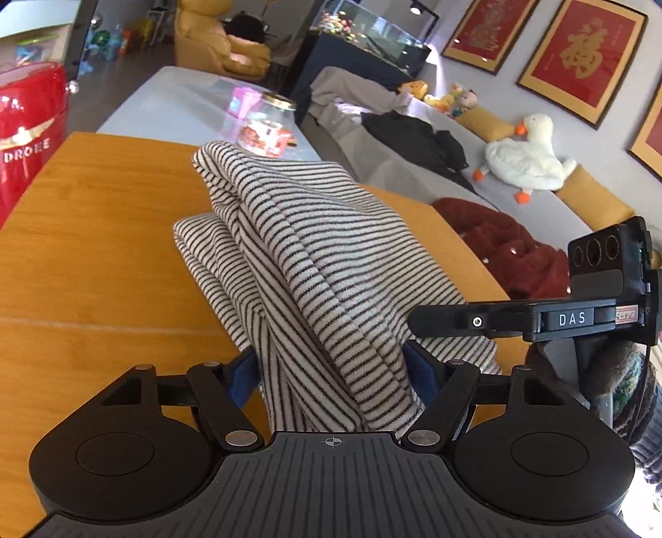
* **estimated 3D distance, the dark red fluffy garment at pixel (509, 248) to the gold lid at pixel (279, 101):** 72 centimeters
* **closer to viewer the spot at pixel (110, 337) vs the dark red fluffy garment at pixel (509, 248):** the spot at pixel (110, 337)
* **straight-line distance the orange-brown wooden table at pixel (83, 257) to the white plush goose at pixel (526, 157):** 174 centimeters
